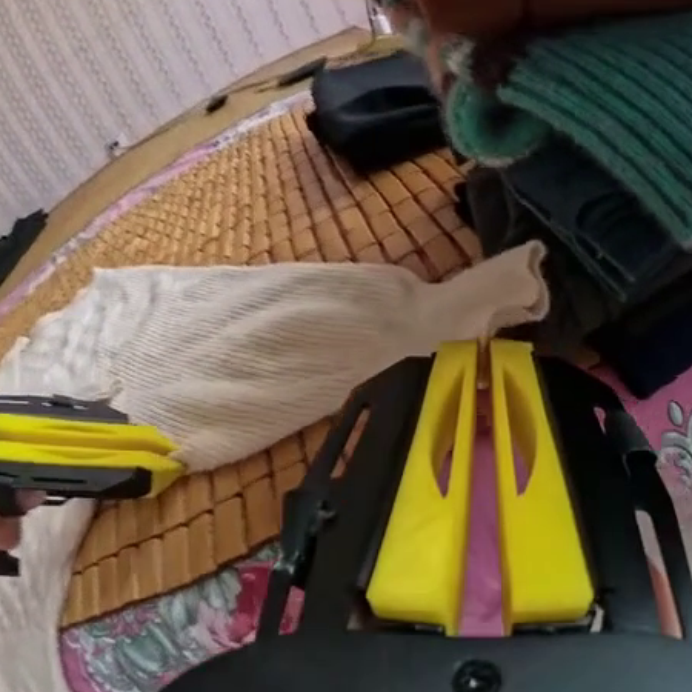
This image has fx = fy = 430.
Q1. How much distance lies between the spot at x=191, y=457 and the spot at x=326, y=383, point to point, in centimeters? Roughly is fine. Just the number.
A1. 12

Q2. Give an estimate of the distance between the spot at x=237, y=406 and the spot at x=665, y=368. I need it in centimeters. Roughly is fine. Just the number.
A2. 28

Q3. How far apart are the spot at x=306, y=422 and the spot at x=163, y=449 in real space, point to point, in centimeters? Roughly is fine. Just the number.
A3. 13

Q4. How far back from the lens is the spot at x=163, y=449, in centimeters? Roughly is fine. Just the number.
A4. 33

Q5. If I'm looking through this camera, how far away is the spot at x=306, y=422, in centimeters? Roughly is fine. Just the number.
A5. 30

Q6. From where the camera stands, is the spot at x=665, y=368 or the spot at x=326, y=383 closer?
A6. spot at x=665, y=368

Q7. What's the distance from my viewpoint to the spot at x=237, y=406, in centimeters? Roughly is fine. Just the number.
A7. 32

